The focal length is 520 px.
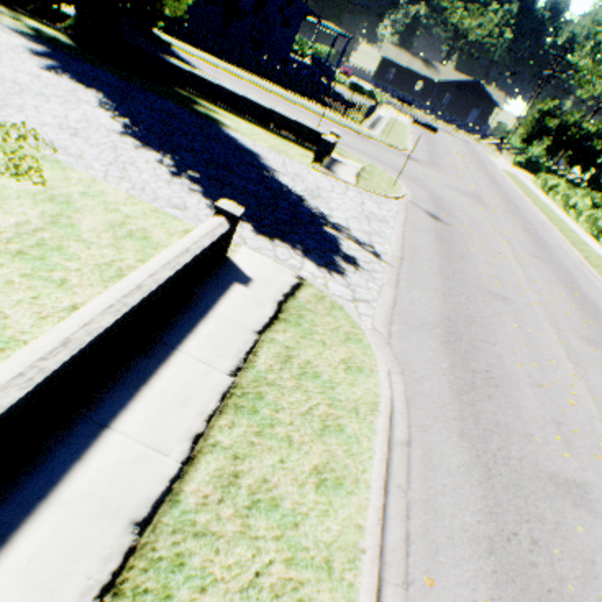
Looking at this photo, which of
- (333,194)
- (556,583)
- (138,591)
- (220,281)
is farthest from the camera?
(333,194)

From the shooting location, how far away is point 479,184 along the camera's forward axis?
36544mm

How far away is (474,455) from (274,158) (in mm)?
13640

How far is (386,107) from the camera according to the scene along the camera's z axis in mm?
63982

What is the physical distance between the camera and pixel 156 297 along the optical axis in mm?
6554

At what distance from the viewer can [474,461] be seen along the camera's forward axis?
745 centimetres

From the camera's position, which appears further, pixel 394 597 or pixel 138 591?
pixel 394 597

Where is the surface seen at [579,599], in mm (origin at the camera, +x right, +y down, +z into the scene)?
(3077, 3346, 5887)

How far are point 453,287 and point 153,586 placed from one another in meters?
11.9

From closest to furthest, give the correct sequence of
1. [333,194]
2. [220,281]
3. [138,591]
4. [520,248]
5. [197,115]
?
[138,591] < [220,281] < [333,194] < [197,115] < [520,248]

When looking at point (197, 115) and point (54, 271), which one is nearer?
point (54, 271)

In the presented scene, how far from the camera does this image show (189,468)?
4857mm

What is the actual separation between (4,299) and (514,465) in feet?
24.0

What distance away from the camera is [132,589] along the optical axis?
11.7 ft

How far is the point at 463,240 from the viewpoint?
19.8m

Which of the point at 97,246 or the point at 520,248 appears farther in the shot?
the point at 520,248

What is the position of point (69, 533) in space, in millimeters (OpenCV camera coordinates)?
(-1815, 1822, 3721)

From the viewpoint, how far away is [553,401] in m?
10.5

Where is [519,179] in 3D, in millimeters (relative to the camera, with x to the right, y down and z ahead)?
(18700, -10202, 50974)

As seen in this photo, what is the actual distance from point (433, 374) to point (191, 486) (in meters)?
5.64

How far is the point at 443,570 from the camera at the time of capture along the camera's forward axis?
5360 millimetres

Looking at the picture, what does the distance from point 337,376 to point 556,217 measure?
33.9m

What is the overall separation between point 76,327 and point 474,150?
63.2 meters
